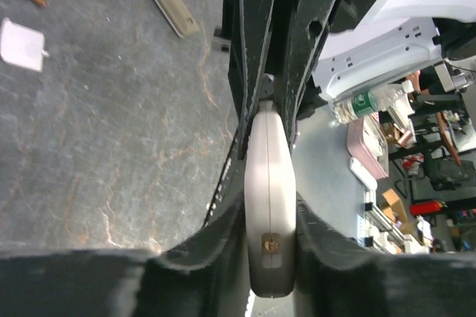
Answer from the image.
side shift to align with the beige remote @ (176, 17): Left 156 mm.
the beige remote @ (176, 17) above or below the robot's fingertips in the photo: Above.
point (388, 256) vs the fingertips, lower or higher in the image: Lower.
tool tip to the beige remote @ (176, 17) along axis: 410 mm.
